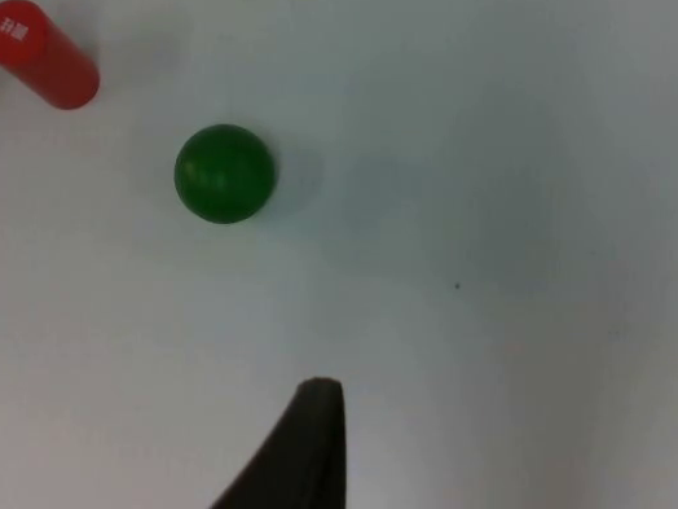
(1) What's the depth to the ball?
Solution: around 33.9 centimetres
(2) How far back from the lens is the cylinder?
Solution: around 33.3 centimetres
(3) Jaw opening for the ball?
Solution: around 4.3 centimetres
(4) How far apart are the cylinder at pixel (42,55) and the ball at pixel (225,172) in real space, point to point?
Solution: around 9.0 centimetres
